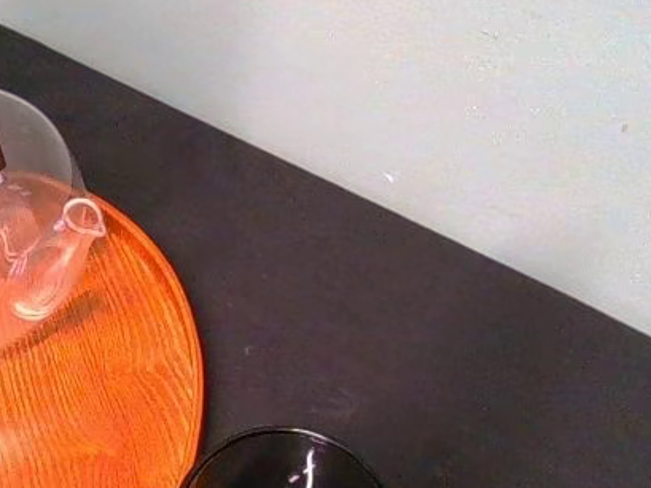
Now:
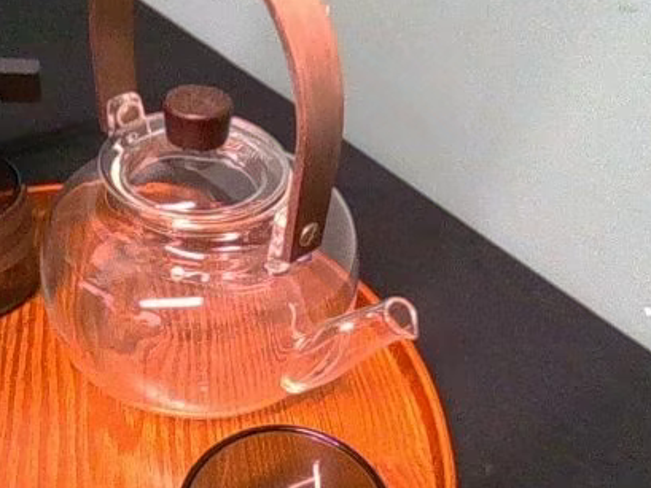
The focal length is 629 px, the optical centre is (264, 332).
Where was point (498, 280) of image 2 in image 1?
[256, 178]
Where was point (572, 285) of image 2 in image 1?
[324, 169]
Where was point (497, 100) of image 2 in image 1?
[214, 2]
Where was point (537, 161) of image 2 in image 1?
[263, 55]
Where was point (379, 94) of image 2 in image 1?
[116, 18]
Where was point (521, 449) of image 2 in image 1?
[278, 326]
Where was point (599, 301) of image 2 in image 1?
[349, 178]
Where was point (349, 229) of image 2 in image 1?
[57, 150]
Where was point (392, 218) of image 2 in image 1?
[150, 140]
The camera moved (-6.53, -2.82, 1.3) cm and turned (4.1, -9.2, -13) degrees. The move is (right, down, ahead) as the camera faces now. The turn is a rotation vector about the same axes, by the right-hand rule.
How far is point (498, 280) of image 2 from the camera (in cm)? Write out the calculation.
Match in image 1: (256, 178)
Lens distortion: small
With the camera's turn undone = (256, 178) rotated by (-4.1, 9.2, 13) degrees = (386, 236)
Disparity in x = 386 − 498 = -112 px
Pixels from centre = 386 − 264 = 122 px
Depth = (focal length × move right − pixels from centre × move ahead) ÷ disparity = (629 × (-6.53) − 122 × 1.3) ÷ (-112) = (-4107.37 − 158.6) ÷ (-112) = -4265.97 ÷ (-112) = 38.1 cm
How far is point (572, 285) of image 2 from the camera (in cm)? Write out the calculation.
Match in image 1: (324, 169)
Lens distortion: small
With the camera's turn undone = (324, 169) rotated by (-4.1, 9.2, 13) degrees = (457, 241)
Disparity in x = 457 − 572 = -115 px
Pixels from centre = 457 − 264 = 193 px
Depth = (focal length × move right − pixels from centre × move ahead) ÷ disparity = (629 × (-6.53) − 193 × 1.3) ÷ (-115) = (-4107.37 − 250.9) ÷ (-115) = -4358.27 ÷ (-115) = 37.9 cm
